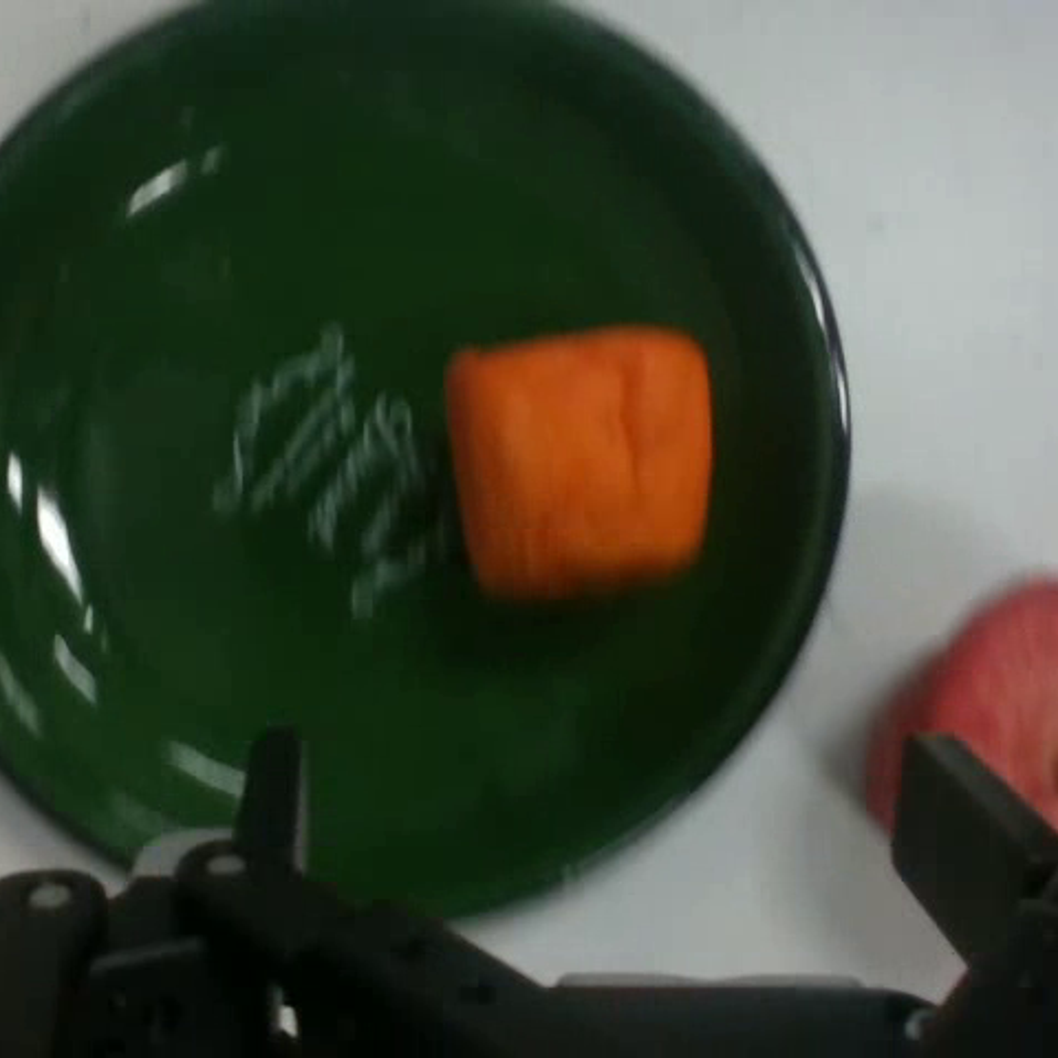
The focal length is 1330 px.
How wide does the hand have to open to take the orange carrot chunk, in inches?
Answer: about 2.2 inches
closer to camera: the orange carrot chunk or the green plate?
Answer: the orange carrot chunk
